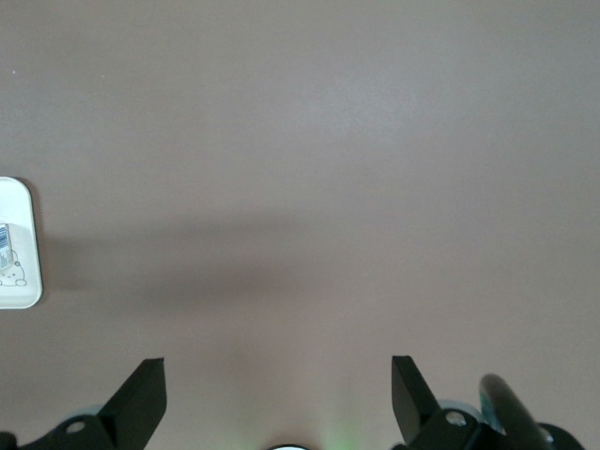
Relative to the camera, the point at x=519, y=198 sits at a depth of 24.4 in.
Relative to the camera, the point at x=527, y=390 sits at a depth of 26.9 in.
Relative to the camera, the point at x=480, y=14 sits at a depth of 22.4 in.
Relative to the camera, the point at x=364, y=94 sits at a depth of 23.3 in.
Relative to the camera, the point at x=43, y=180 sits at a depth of 24.5 in.
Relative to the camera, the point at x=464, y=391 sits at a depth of 27.0 in.
